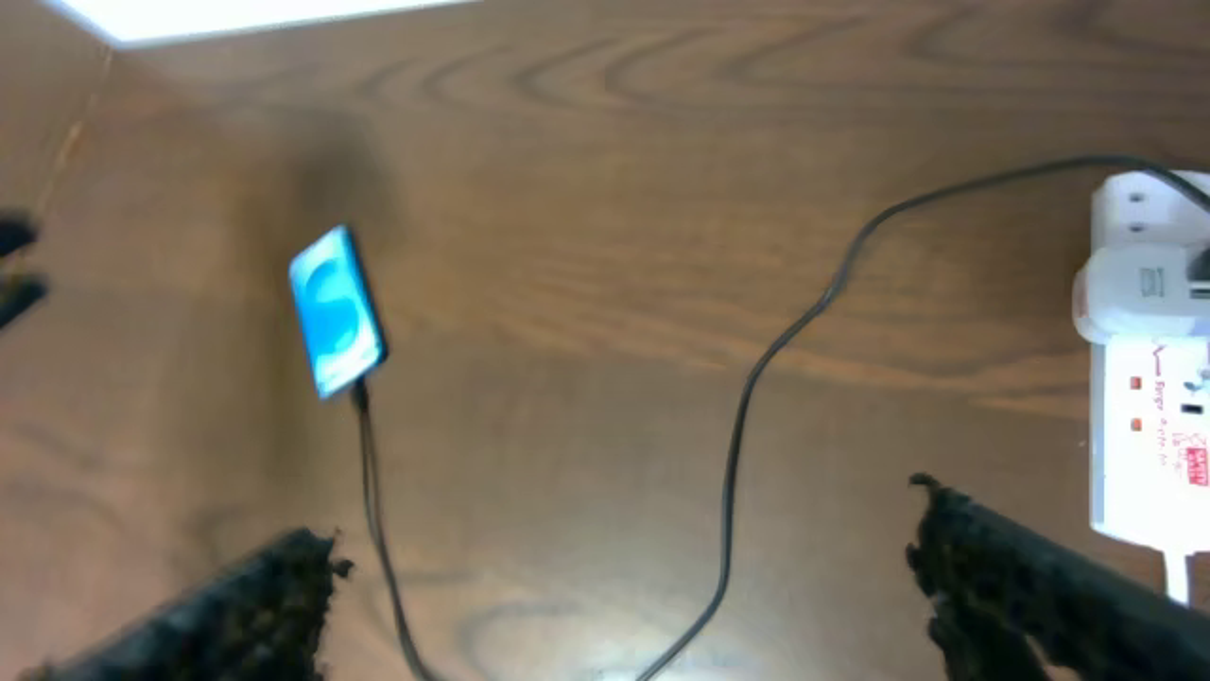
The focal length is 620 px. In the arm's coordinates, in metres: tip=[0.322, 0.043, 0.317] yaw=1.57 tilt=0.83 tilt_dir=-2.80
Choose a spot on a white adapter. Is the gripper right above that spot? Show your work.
White adapter: at (1140, 296)
Spot straight below the gripper: (779, 558)
Error right in the picture ≈ 0.192 m
Error up in the picture ≈ 0.126 m
Picture right, in the arm's axes = (cos(yaw), sin(yaw)) = (cos(1.57), sin(1.57)) = (0.001, 1.000)
Picture up, in the arm's axes = (-sin(yaw), cos(yaw)) = (-1.000, 0.001)
Move = error right * picture right + error up * picture up = 0.192 * (0.001, 1.000) + 0.126 * (-1.000, 0.001) = (-0.126, 0.192) m
New position = tip + move = (0.322, 0.043) + (-0.126, 0.192) = (0.196, 0.235) m
Distance to move = sqrt((-0.126)^2 + 0.192^2) = 0.230 m
Lined up (within 0.02 m)? 0.230 >= 0.02, so no
